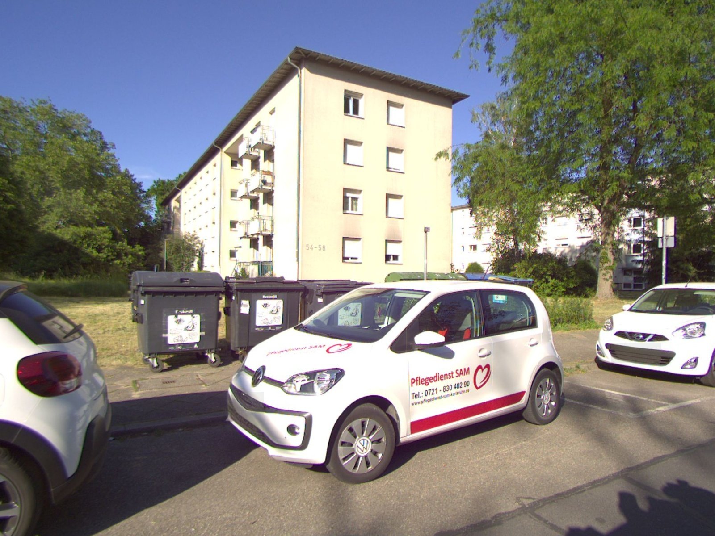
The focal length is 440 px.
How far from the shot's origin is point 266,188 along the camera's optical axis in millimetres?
28822

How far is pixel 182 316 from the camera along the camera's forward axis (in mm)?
6553

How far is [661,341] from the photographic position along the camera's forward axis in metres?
6.67

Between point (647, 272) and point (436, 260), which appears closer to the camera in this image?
point (436, 260)

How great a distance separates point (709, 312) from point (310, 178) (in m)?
20.2

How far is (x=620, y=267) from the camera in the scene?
4713cm

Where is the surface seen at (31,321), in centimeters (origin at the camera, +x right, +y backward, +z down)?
(-191, -255, 30)

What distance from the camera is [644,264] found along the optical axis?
44.9 m

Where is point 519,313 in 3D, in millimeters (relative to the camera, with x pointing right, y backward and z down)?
(1721, -4687, 465)

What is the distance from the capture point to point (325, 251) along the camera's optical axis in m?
25.0

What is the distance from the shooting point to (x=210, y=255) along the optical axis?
43.7m

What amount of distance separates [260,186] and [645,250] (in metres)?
35.1

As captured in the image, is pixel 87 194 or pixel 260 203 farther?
pixel 87 194

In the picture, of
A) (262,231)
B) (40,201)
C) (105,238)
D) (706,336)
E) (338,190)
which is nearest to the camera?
(706,336)

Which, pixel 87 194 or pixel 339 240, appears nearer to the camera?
pixel 339 240

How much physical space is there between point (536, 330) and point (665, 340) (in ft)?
11.1

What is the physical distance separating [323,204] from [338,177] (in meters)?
1.84

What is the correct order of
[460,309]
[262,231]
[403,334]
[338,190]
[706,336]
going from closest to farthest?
[403,334] < [460,309] < [706,336] < [338,190] < [262,231]

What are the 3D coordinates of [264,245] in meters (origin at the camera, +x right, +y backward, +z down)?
(-6.21, -29.33, -1.43)

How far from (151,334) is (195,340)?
24.3 inches

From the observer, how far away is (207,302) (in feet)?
22.2

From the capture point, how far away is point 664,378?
688 centimetres

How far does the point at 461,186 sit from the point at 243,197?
16727mm
